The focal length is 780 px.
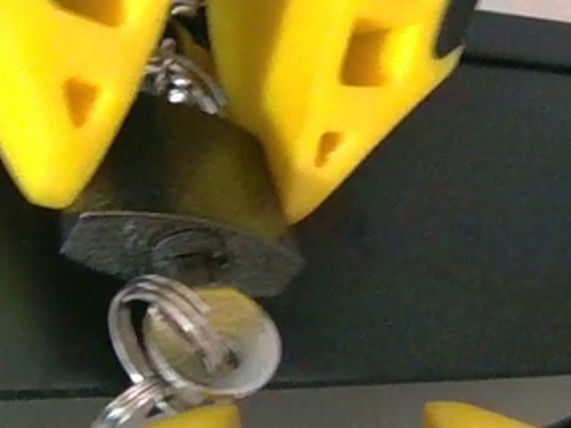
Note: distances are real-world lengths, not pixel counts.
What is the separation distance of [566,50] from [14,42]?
0.143 meters

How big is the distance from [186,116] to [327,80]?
0.021 m

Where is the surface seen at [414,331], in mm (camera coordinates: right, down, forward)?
(22, 20, 134)

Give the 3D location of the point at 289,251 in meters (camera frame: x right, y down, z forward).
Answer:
(0.001, 0.005, 0.107)

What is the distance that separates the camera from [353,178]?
147 mm

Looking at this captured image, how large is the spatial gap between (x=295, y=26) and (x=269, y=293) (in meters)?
0.039

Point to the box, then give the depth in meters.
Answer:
(528, 210), 0.157 meters

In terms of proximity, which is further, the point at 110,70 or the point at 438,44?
the point at 438,44

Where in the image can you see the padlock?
(180, 239)

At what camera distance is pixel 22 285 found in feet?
0.389

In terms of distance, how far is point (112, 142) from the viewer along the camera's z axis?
0.102m

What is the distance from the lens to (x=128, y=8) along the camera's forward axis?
91 millimetres

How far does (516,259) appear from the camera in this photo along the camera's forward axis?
14.9 centimetres

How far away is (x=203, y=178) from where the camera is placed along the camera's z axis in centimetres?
10.4

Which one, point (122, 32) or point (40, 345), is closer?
point (122, 32)

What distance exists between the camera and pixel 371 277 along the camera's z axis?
0.137m

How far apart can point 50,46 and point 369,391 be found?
0.076 meters

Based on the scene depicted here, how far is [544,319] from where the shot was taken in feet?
0.471

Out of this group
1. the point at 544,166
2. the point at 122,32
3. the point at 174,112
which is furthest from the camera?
the point at 544,166
